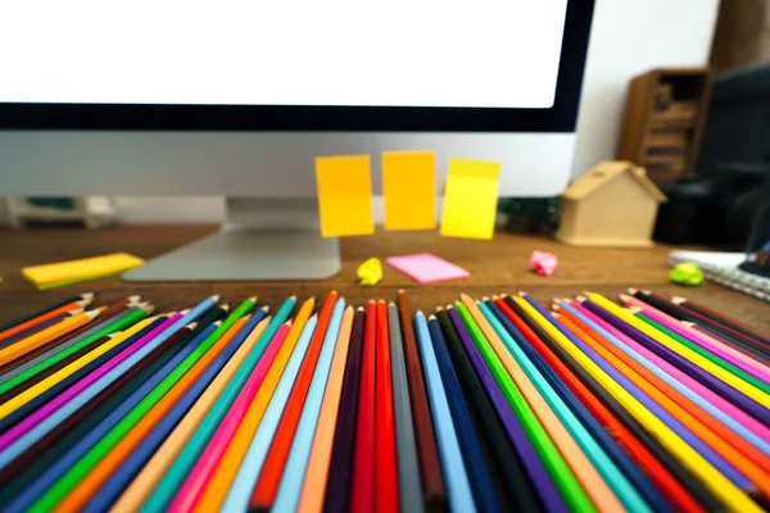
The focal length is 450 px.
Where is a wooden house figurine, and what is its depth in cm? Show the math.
Pixel: (610, 207)
Edges: (560, 225), (658, 190)
Apparent span = sqrt((658 - 560)^2 + (225 - 190)^2) = 104 px
True span ≈ 11.8 cm
Depth = focal length * true span / apparent span = 450 * 11.8 / 104 = 51.1 cm
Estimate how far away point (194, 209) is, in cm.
65.7
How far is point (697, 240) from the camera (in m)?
0.52
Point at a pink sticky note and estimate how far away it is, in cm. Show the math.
Pixel: (427, 268)
Edges: (386, 260), (470, 275)
Apparent span = sqrt((470 - 386)^2 + (275 - 260)^2) = 85 px
True span ≈ 7.8 cm
Depth = focal length * true span / apparent span = 450 * 7.8 / 85 = 41.3 cm
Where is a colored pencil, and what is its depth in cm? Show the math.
Pixel: (421, 414)
Edges: (401, 291), (436, 509)
Apparent span = sqrt((436 - 401)^2 + (509 - 291)^2) = 221 px
True span ≈ 9.4 cm
Depth = focal length * true span / apparent span = 450 * 9.4 / 221 = 19.1 cm
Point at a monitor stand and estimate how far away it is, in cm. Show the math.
Pixel: (252, 246)
Edges: (123, 275), (336, 239)
Apparent span = sqrt((336 - 123)^2 + (275 - 239)^2) = 216 px
True span ≈ 21.2 cm
Depth = focal length * true span / apparent span = 450 * 21.2 / 216 = 44.2 cm
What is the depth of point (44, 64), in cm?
35.2
